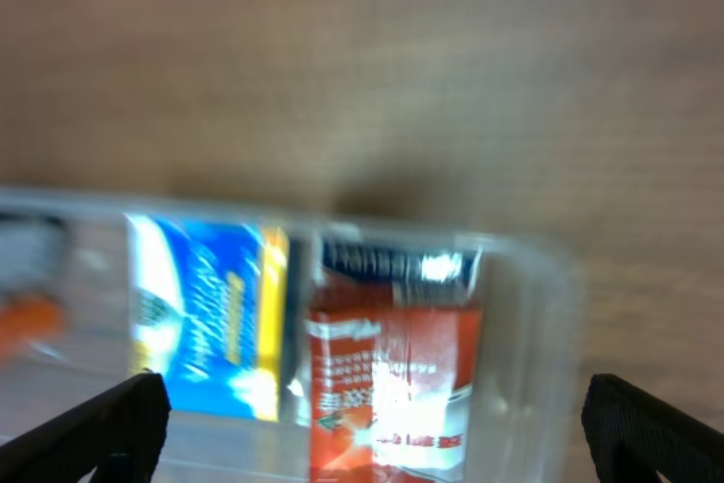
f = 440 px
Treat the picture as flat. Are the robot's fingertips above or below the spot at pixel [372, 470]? In the picture, the robot's fingertips are above the spot at pixel [372, 470].
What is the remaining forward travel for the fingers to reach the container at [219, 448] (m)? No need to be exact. Roughly 0.13 m.
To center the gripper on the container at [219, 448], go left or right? Left, no doubt.
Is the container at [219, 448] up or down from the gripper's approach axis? It's down in the gripper's frame.
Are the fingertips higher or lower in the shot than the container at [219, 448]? The fingertips are higher in the shot.
